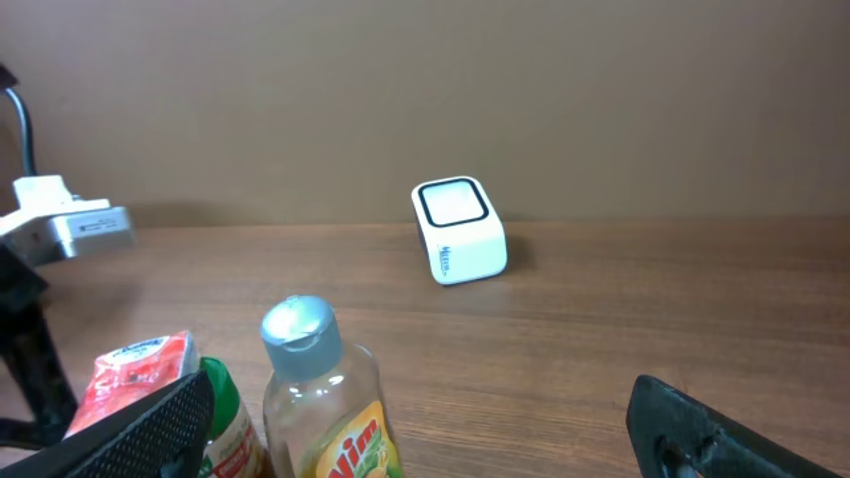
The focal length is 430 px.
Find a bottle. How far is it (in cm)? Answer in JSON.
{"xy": [328, 432], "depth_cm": 18.6}
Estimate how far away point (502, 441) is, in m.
0.30
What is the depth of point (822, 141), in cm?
48.6
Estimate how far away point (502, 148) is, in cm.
58.9
